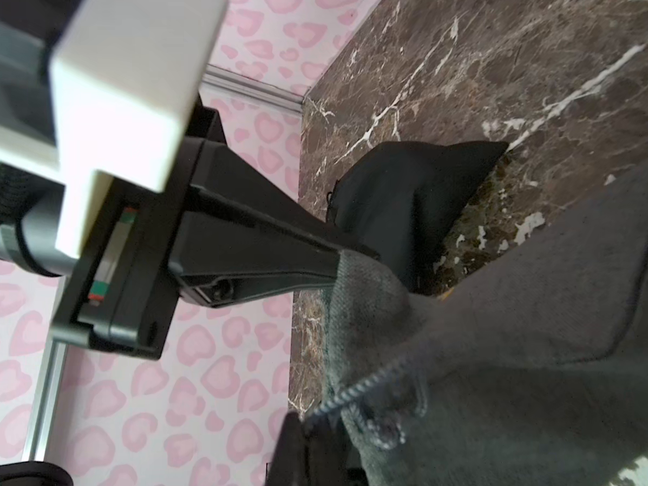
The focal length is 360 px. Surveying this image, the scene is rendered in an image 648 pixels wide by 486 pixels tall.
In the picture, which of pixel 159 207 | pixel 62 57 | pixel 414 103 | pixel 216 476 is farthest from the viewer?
pixel 216 476

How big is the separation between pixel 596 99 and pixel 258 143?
26.01 inches

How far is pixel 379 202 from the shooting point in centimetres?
36.4

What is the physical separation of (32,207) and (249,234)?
0.082m

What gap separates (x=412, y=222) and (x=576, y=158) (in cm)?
12.6

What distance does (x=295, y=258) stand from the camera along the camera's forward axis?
5.27 inches

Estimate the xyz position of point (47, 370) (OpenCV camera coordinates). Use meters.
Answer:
(-0.435, 0.187, 0.554)

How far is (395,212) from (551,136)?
0.133m

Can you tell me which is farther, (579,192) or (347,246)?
(579,192)

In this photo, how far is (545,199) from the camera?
294mm

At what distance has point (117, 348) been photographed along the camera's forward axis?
11.6 cm

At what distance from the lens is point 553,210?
11.35 inches

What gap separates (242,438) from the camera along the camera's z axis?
70.8 centimetres

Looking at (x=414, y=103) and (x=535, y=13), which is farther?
(x=414, y=103)

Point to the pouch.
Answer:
[544, 347]

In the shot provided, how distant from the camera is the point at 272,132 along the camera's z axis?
2.746 ft

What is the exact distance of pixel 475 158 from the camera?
329 mm

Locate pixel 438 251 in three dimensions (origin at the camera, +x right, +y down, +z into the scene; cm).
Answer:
(11.8, 0.7, 38.8)
